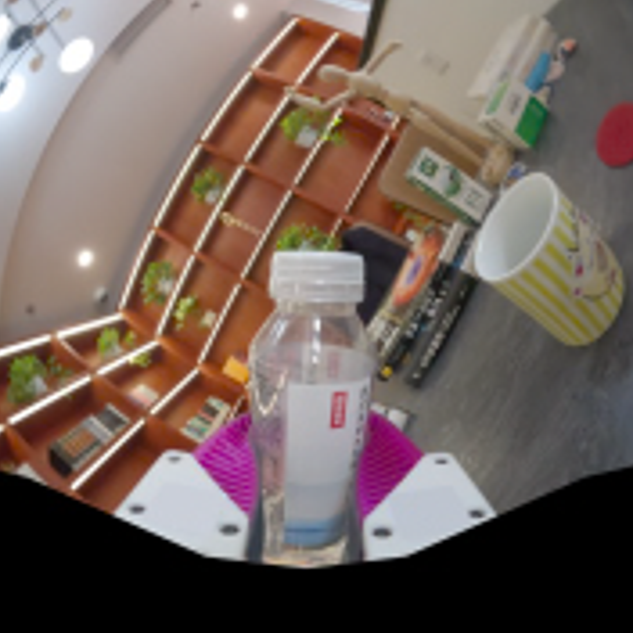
How far apart are the spot at pixel x=519, y=393 and the yellow striped cup @ x=544, y=257 in real space, point to point? [mm]
=> Approximately 126mm.
Along the viewing direction, how far away is the yellow striped cup @ x=544, y=257? [mm]
=> Approximately 122mm.
Range to the spot at pixel x=408, y=408? [mm]
=> Approximately 362mm.
Depth comparison between the spot at pixel x=264, y=267 and the spot at pixel x=519, y=393: which is farther?
=> The spot at pixel x=264, y=267.
